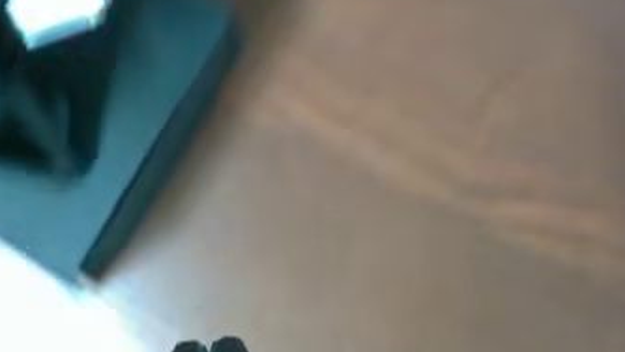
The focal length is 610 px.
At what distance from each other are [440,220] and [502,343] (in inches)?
3.59

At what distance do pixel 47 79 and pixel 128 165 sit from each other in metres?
0.07

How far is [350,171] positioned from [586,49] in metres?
0.18

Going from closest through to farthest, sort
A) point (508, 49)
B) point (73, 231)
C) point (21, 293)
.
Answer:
point (73, 231), point (21, 293), point (508, 49)

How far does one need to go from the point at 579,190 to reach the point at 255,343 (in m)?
0.24

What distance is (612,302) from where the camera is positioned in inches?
17.61

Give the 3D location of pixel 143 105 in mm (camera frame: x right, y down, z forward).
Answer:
(-98, -40, 339)

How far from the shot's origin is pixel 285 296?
1.410ft

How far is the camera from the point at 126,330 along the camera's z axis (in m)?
0.42

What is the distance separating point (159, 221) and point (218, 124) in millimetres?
82

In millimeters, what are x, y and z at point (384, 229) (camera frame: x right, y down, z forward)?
(47, 37, 439)

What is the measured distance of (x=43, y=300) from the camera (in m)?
0.42

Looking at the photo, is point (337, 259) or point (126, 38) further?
point (337, 259)

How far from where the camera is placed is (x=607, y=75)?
1.508 feet

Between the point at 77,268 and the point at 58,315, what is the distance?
0.402 ft

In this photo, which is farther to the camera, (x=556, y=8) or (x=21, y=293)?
(x=556, y=8)

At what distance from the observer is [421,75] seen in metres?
0.45

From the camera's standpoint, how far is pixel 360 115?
1.456ft

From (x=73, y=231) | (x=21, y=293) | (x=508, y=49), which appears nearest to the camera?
(x=73, y=231)

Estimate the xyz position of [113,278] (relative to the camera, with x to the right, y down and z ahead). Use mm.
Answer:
(-143, 74, 421)

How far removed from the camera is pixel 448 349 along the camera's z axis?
0.44 metres

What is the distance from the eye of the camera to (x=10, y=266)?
41.6 cm

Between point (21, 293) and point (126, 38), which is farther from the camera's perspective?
point (21, 293)
